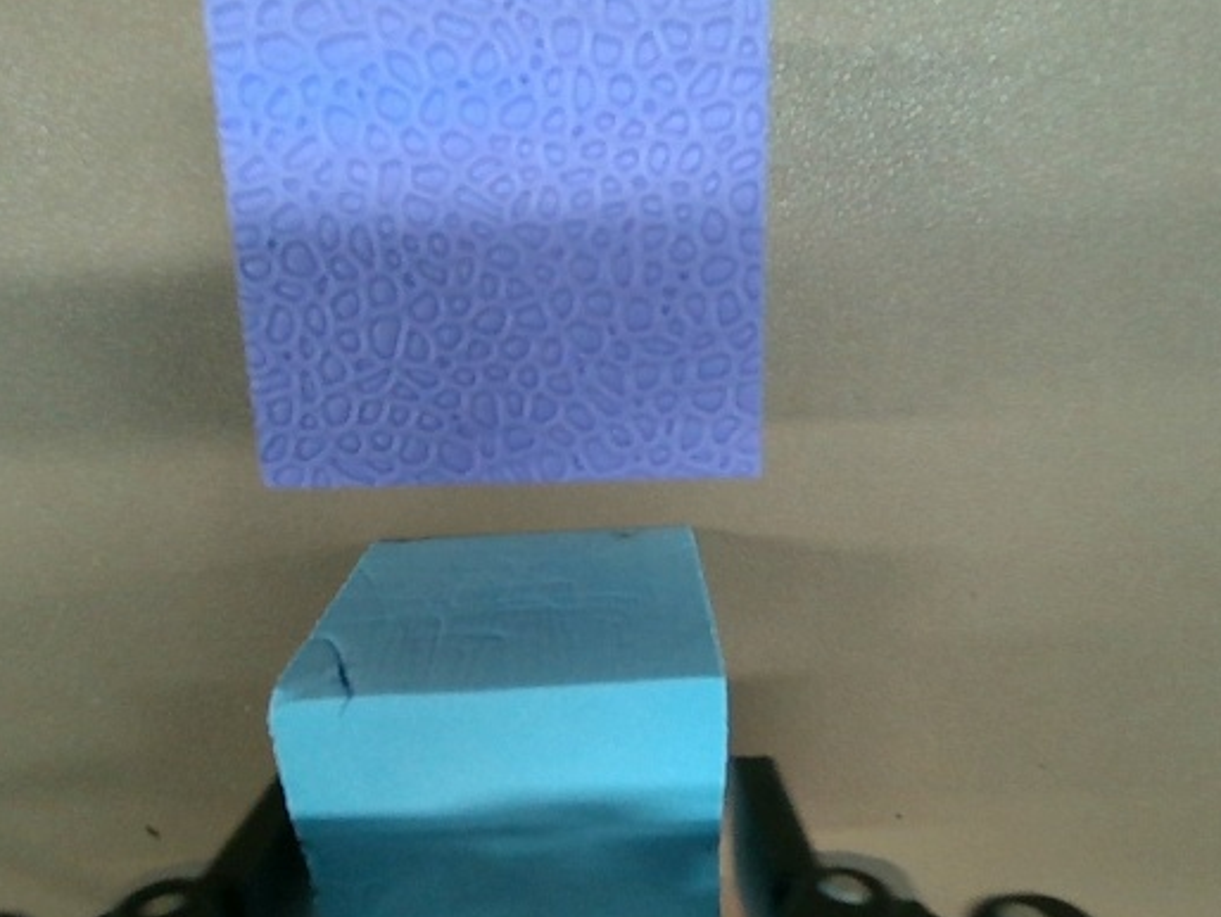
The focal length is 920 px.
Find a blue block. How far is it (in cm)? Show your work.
Position in the image: (500, 723)
Edge pixels: (289, 800), (723, 779)
Size in pixels = √((723 − 289)² + (800 − 779)²) = 435 px
Actual size ≈ 5.9 cm
Distance from the camera = focal length × actual size / size in pixels = 920 × 5.9 / 435 = 12.5 cm
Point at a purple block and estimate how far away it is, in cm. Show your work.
Position in the image: (495, 136)
Edge pixels: (230, 213), (762, 199)
Size in pixels = √((762 − 230)² + (213 − 199)²) = 532 px
Actual size ≈ 8.9 cm
Distance from the camera = focal length × actual size / size in pixels = 920 × 8.9 / 532 = 15.4 cm
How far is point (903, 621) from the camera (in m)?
0.179
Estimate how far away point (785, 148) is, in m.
0.156
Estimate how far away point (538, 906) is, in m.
0.128
